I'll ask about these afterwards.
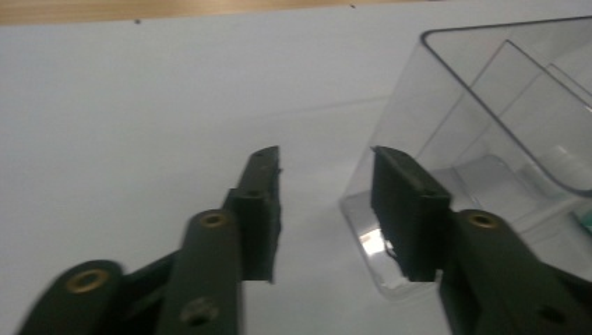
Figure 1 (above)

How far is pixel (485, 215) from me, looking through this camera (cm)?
Roughly 7.3 centimetres.
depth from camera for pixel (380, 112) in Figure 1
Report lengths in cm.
Roughly 22.3 centimetres.
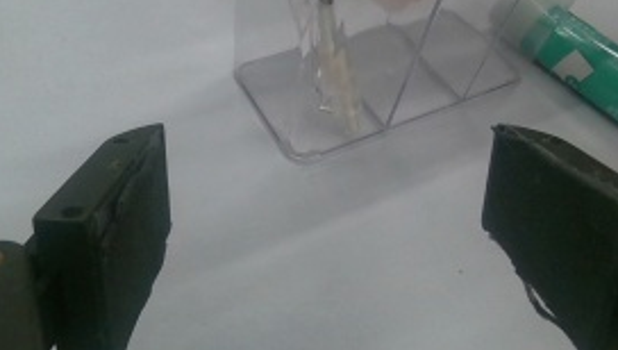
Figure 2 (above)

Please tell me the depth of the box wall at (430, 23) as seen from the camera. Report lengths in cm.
Roughly 16.2 centimetres.
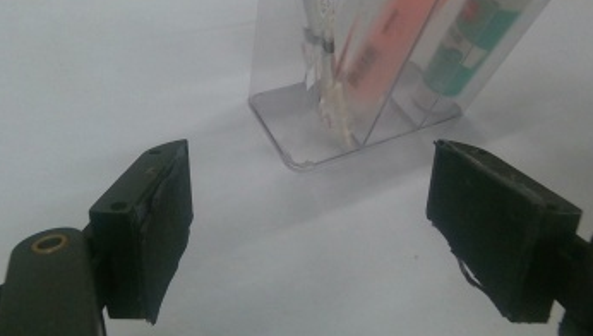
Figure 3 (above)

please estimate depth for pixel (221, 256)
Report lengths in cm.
Roughly 15.7 centimetres.
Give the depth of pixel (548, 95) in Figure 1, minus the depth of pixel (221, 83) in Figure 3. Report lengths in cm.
-8.2 centimetres.
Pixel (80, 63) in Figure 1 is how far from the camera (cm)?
Roughly 21.2 centimetres.
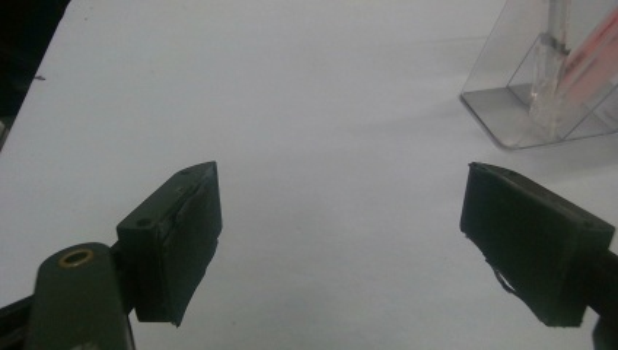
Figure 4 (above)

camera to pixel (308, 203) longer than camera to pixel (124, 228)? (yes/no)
Yes.
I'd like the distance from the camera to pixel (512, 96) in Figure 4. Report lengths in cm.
Roughly 19.7 centimetres.
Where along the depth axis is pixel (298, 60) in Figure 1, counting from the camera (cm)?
Roughly 24.5 centimetres.
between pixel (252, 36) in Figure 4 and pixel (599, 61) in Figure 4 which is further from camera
Pixel (252, 36) in Figure 4.
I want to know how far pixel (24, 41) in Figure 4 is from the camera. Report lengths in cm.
Roughly 108.7 centimetres.
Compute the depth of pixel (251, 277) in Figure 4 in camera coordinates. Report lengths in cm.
Roughly 14.6 centimetres.
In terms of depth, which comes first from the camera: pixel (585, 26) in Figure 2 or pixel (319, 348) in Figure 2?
Pixel (319, 348) in Figure 2.
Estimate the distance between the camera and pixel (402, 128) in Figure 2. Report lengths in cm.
Roughly 21.0 centimetres.
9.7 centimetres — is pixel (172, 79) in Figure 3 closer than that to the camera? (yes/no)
No.
